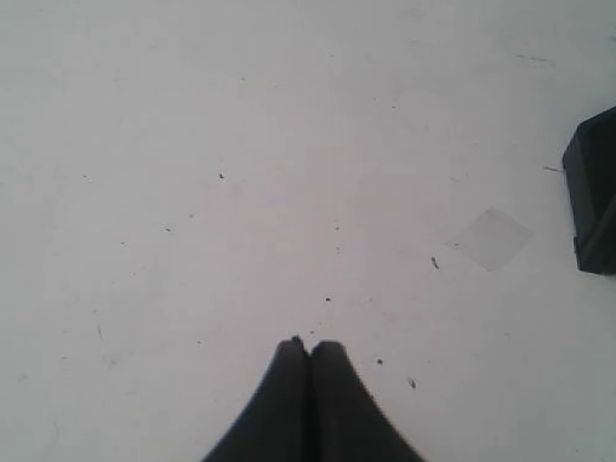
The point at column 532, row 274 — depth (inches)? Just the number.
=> 13.2
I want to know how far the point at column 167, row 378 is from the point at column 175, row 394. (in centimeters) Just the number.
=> 0.9
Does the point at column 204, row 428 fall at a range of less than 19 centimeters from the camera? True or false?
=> false
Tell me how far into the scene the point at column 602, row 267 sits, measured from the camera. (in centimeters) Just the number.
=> 33.6
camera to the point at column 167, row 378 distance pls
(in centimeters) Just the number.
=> 26.9
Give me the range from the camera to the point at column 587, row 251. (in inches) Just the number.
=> 13.3
